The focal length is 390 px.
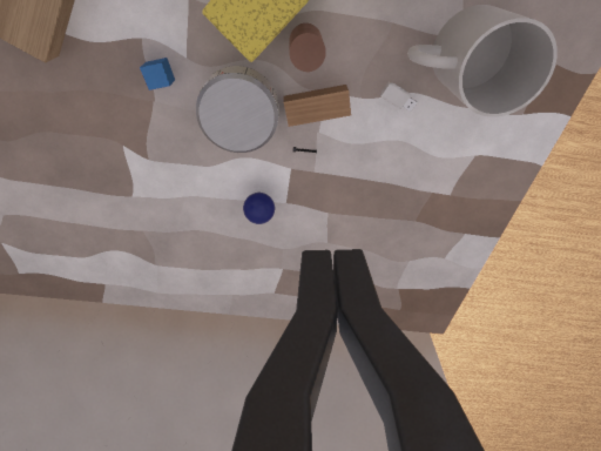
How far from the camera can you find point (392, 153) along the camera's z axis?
469mm

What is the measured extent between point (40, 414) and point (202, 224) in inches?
12.92

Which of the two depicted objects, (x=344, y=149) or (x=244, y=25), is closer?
(x=244, y=25)

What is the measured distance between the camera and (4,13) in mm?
349

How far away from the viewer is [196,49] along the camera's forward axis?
397mm

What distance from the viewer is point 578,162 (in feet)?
4.980

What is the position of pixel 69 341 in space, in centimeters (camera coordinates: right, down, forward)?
(-35.9, 18.0, 60.9)

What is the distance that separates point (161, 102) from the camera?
427 millimetres

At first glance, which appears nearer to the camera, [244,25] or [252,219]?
[244,25]

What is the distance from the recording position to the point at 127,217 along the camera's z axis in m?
0.515

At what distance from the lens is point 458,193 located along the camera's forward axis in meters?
0.505

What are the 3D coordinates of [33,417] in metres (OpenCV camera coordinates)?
(-0.350, 0.251, 0.513)

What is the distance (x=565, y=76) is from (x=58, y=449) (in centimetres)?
73.6

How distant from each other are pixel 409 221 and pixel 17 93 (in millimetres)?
483

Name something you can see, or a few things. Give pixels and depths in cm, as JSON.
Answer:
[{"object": "ball", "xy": [258, 208], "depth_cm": 46.8}, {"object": "cylinder", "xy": [306, 47], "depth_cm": 34.9}, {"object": "block", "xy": [317, 105], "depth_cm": 41.1}, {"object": "mug", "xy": [494, 61], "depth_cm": 40.6}, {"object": "USB stick", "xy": [398, 96], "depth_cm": 42.1}, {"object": "can", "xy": [237, 109], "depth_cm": 39.8}]

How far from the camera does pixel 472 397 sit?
98.22 inches

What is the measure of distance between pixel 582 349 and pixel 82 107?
2.704 metres

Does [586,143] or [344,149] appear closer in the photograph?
[344,149]
